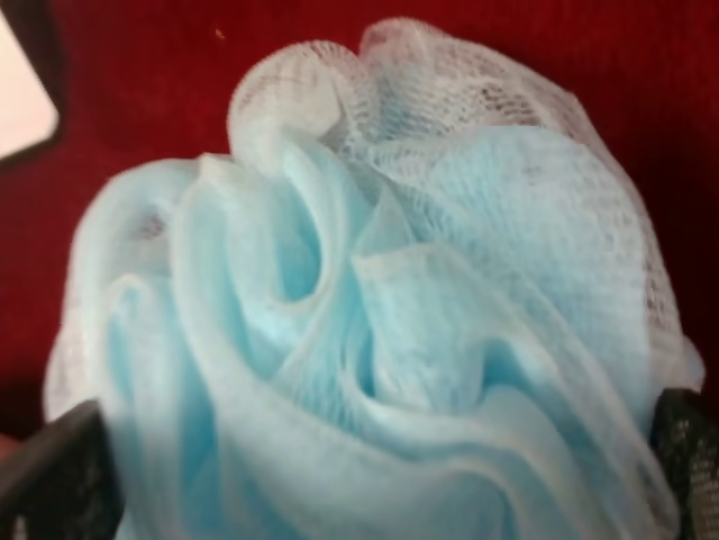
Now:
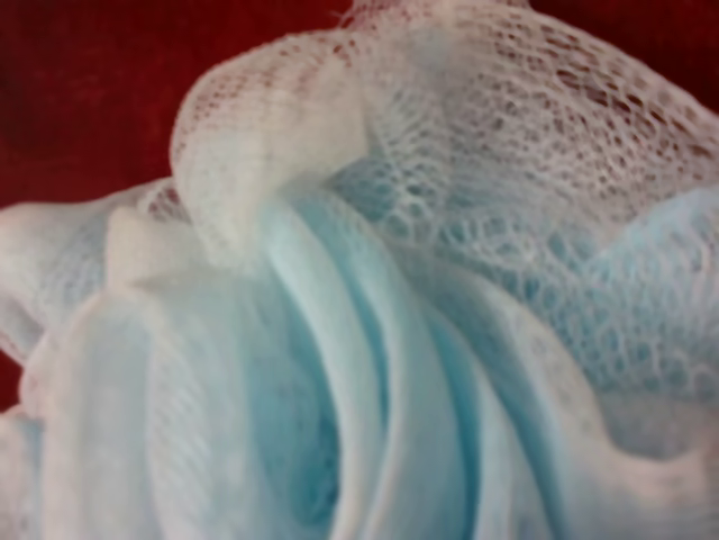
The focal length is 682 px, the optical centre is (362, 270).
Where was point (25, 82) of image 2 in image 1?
[125, 115]
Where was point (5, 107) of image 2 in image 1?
[110, 133]
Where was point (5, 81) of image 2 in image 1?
[111, 115]
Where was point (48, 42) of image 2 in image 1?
[141, 88]
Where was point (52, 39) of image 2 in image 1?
[144, 86]
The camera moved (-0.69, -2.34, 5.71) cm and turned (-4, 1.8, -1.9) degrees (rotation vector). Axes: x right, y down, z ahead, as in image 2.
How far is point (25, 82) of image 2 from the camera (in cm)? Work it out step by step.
In image 1: (125, 115)
Lens distortion: small
Without the rotation = (125, 115) rotated by (4, -1.8, 1.9) degrees = (102, 53)
Disparity in x = 102 - 25 = 77 px
Pixels from centre = 102 - 362 = -260 px
Depth = (focal length * move right - pixels from centre * move ahead) / disparity = (682 * (-0.69) - (-260) * 5.71) / 77 = (-470.58 - (-1484.6)) / 77 = 1014.02 / 77 = 13.2 cm
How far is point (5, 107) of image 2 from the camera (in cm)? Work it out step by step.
In image 1: (110, 133)
Lens distortion: small
Without the rotation = (110, 133) rotated by (4, -1.8, 1.9) degrees = (86, 72)
Disparity in x = 86 - 5 = 81 px
Pixels from centre = 86 - 362 = -276 px
Depth = (focal length * move right - pixels from centre * move ahead) / disparity = (682 * (-0.69) - (-276) * 5.71) / 81 = (-470.58 - (-1575.96)) / 81 = 1105.38 / 81 = 13.6 cm
